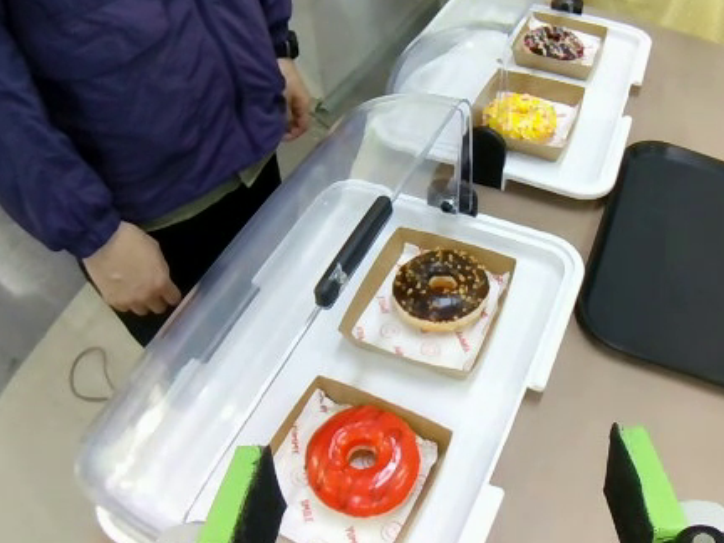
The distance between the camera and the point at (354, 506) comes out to 441 millimeters.
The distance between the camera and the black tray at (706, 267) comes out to 598 millimeters.
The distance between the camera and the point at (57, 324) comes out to 1763 millimeters.
